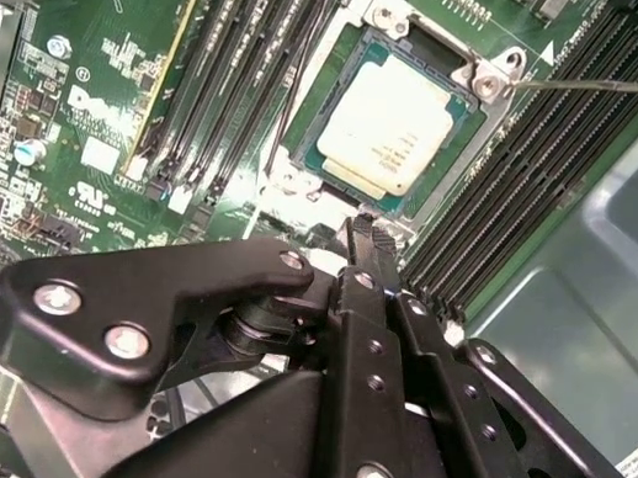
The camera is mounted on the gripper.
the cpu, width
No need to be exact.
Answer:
around 42 mm
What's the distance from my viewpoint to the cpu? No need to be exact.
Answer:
around 187 mm
